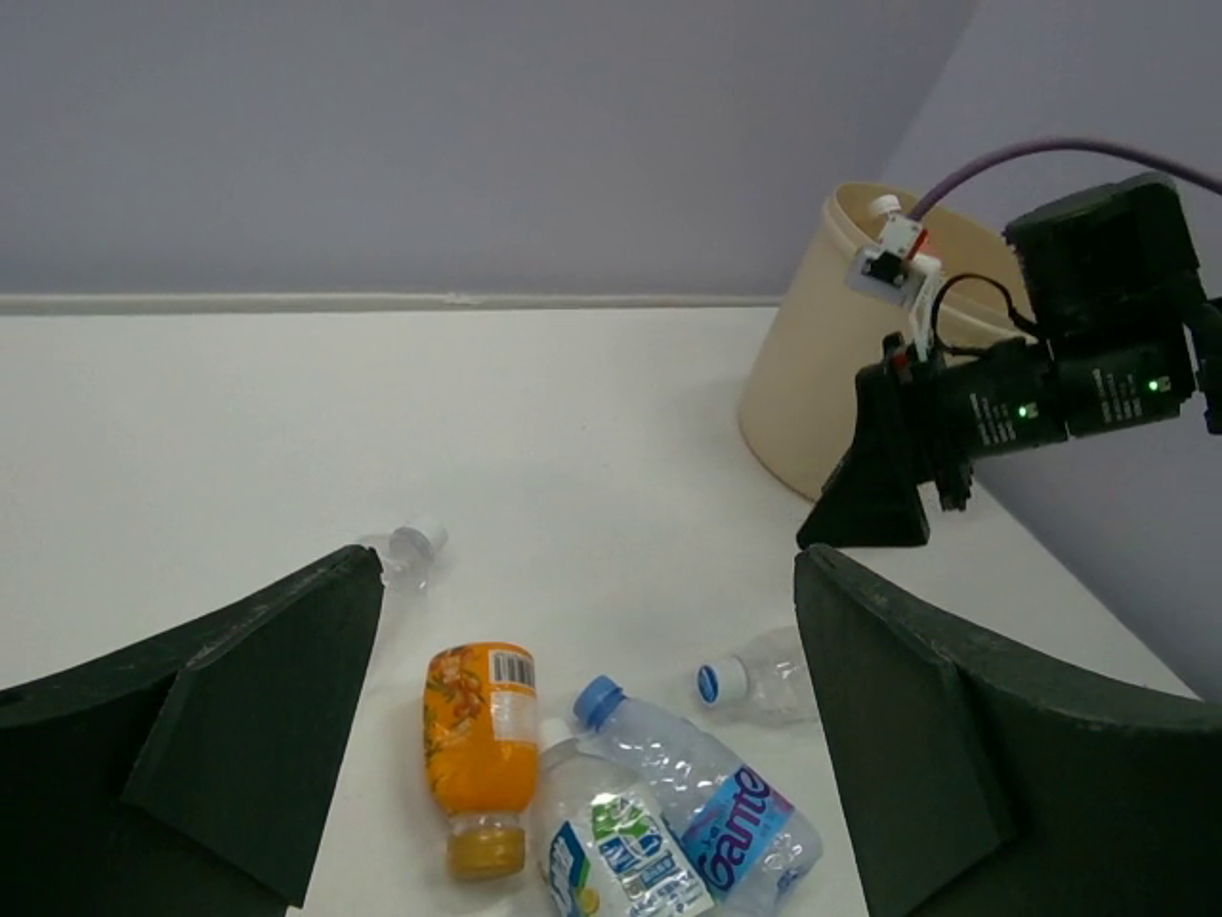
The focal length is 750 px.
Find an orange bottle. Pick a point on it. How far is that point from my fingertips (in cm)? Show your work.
Where the fingertips would meet: at (586, 550), depth ≈ 14.9 cm
Orange bottle: at (482, 753), depth ≈ 39.3 cm
Forward = object depth - fingertip depth = 39.3 - 14.9 = 24.4 cm
Right of the fingertips ≈ -6.5 cm
Down from the fingertips ≈ 13.4 cm
Straight-line distance = sqrt(forward^2 + right^2 + down^2) = sqrt(24.4^2 + (-6.5)^2 + 13.4^2) = 28.6 cm
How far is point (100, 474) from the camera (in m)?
0.504
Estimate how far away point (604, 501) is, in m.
0.639
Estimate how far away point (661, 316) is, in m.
0.909
